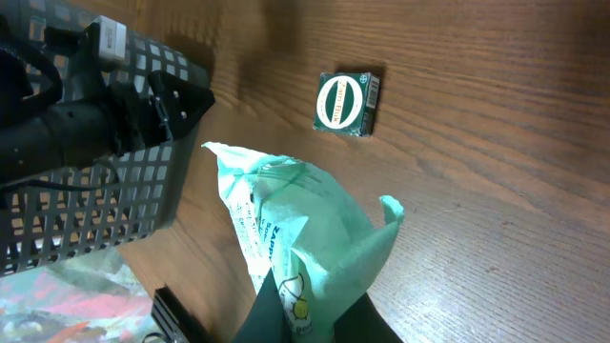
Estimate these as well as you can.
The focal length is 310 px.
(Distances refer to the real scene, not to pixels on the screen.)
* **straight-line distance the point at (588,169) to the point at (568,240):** 53 millimetres
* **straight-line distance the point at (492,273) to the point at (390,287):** 95 millimetres
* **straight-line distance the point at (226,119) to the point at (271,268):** 446 millimetres
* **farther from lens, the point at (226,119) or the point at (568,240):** The point at (226,119)
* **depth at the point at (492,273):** 252 millimetres
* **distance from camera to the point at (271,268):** 80 millimetres
